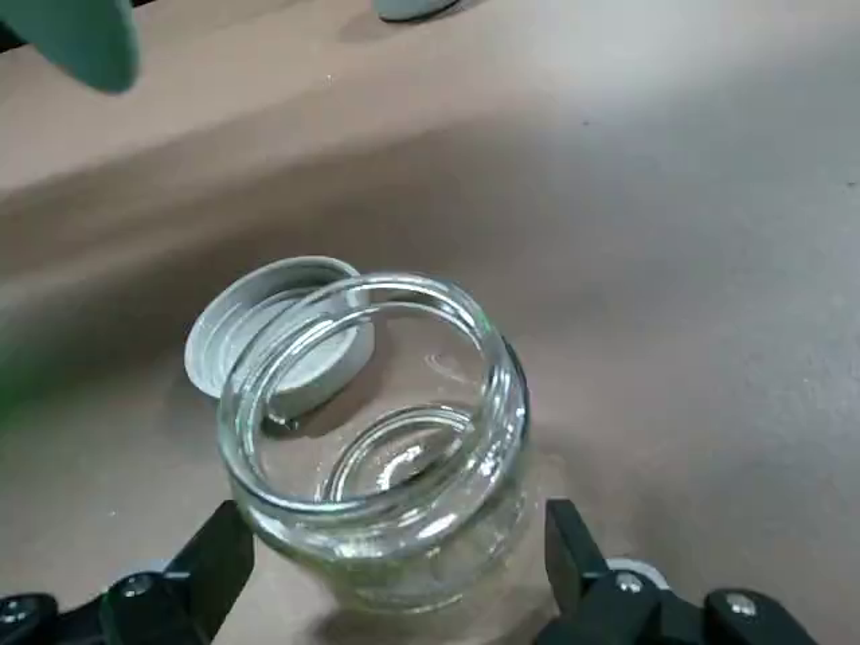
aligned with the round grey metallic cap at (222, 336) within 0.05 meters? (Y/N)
N
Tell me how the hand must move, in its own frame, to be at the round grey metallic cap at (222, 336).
0.091 meters to the left; 0.038 meters up; 0.096 meters forward
